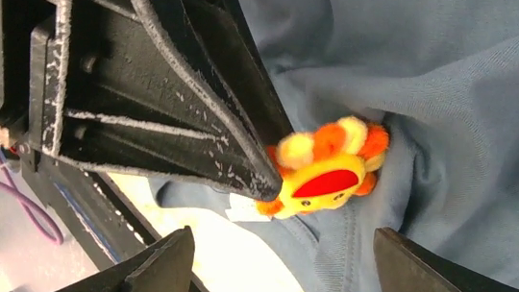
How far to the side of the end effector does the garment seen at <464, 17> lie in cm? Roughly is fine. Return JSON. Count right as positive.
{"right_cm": 7}
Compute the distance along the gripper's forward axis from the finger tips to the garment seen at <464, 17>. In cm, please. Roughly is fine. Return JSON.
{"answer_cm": 6}
